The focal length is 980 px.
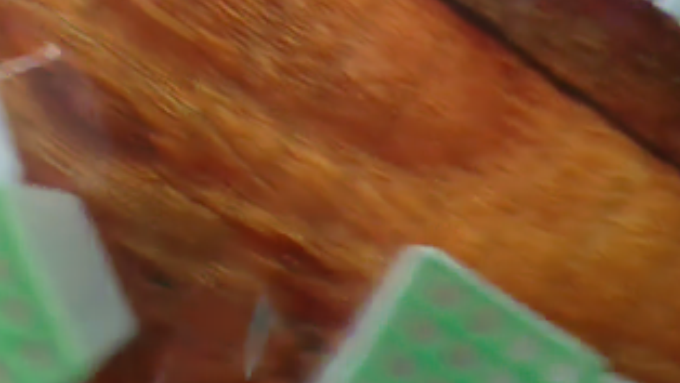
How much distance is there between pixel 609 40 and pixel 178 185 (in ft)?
0.79

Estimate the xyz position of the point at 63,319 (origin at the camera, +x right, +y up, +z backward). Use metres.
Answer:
(-0.111, -0.051, -0.392)

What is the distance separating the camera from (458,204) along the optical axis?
517mm

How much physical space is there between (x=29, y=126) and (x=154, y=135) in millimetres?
66

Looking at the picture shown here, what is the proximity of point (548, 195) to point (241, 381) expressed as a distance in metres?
0.19

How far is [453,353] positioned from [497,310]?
24 mm

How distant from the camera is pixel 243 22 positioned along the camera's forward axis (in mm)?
519

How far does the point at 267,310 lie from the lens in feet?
1.70

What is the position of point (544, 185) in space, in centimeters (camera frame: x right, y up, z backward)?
(10.8, 0.3, -51.8)

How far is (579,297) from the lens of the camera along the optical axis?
0.52 m

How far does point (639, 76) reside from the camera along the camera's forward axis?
51.8 cm

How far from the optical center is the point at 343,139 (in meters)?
0.52

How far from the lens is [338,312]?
51.7 centimetres

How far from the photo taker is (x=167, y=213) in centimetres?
51.8

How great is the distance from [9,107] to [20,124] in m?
0.01

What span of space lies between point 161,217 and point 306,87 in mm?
103

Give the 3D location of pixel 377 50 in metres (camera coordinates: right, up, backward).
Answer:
(0.020, 0.075, -0.519)

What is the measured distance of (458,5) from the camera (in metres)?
0.52
